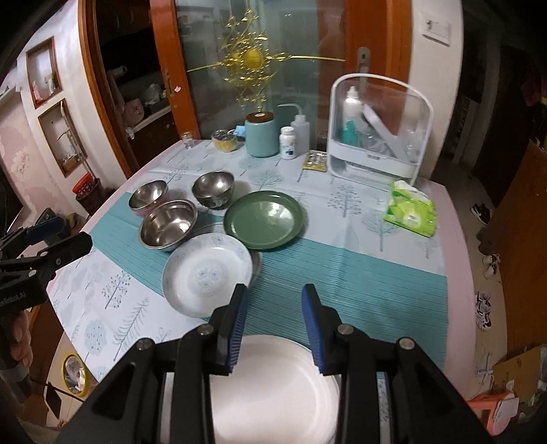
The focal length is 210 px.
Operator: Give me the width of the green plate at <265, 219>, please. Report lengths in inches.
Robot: 6.8 inches
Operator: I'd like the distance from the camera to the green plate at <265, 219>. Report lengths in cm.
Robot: 46.2 centimeters
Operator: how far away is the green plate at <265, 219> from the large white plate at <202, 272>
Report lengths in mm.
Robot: 177 millimeters
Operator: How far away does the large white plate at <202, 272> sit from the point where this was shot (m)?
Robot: 0.390 meters
